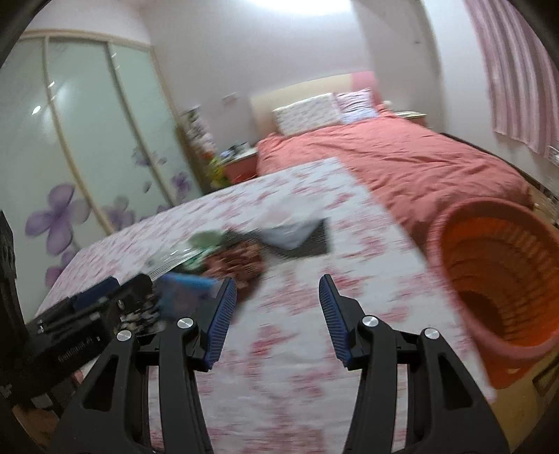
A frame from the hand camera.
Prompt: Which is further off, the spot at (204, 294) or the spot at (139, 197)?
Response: The spot at (139, 197).

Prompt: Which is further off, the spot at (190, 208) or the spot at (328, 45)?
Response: The spot at (328, 45).

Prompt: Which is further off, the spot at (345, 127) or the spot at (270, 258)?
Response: The spot at (345, 127).

